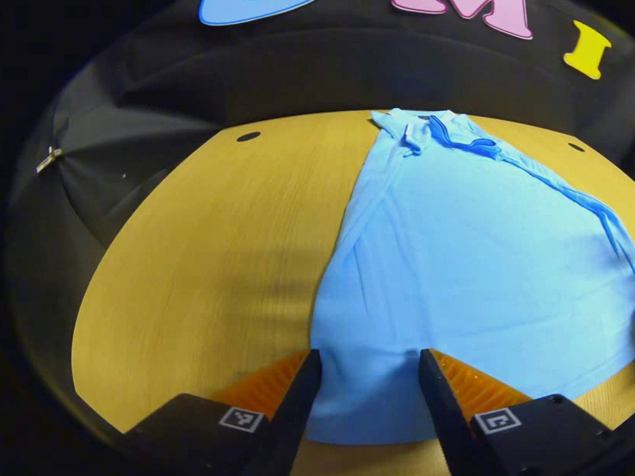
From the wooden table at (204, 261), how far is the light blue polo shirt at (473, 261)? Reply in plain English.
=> Looks like 9.5 in.
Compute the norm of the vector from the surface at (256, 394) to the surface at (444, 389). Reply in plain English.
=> Best guess: 3.4 in.
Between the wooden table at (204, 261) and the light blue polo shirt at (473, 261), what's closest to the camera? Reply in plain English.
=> That would be the light blue polo shirt.
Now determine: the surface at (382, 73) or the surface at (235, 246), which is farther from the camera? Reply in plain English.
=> That would be the surface at (382, 73).
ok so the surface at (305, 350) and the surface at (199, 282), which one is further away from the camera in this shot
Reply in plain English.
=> The surface at (199, 282) is deeper.
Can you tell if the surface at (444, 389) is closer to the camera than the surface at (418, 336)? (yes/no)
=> yes
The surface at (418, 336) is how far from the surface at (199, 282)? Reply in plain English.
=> They're about 7.4 in apart.
